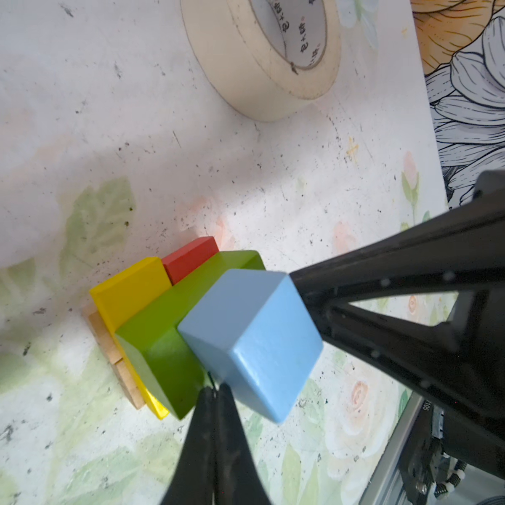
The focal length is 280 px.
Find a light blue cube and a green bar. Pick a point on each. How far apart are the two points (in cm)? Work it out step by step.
Light blue cube: pixel (250, 332), depth ≈ 7.6 cm
Green bar: pixel (171, 372), depth ≈ 9.3 cm
Offset in the image plane ≈ 2.9 cm
Depth offset = 9.3 - 7.6 = 1.7 cm
Straight-line distance = sqrt(offset in the image plane^2 + depth offset^2) = sqrt(2.9^2 + 1.7^2) = 3.4 cm
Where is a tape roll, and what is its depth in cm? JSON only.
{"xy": [267, 46], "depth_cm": 16.4}
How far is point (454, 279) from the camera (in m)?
0.078
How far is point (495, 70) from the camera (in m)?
0.428
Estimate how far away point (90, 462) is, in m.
0.133
